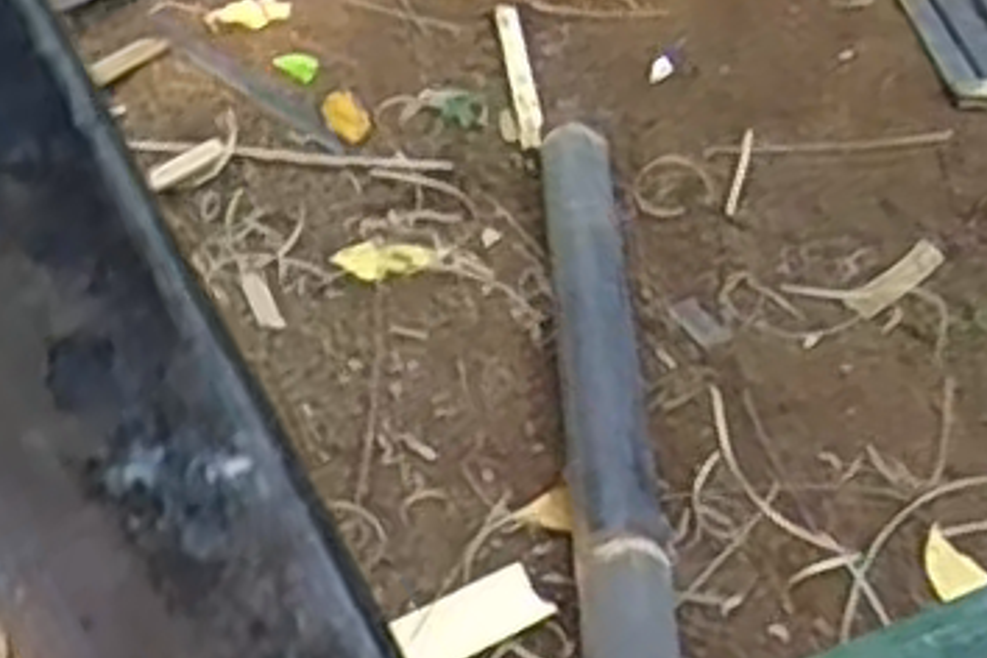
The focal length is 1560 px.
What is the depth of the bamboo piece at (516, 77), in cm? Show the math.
Opposite edges: (506, 3), (535, 150)
Physical size ≈ 14.9 cm
Size in pixels = √((535 − 506)² + (150 − 3)²) = 150 px
Depth = focal length × physical size / size in pixels = 1560 × 14.9 / 150 = 155.0 cm
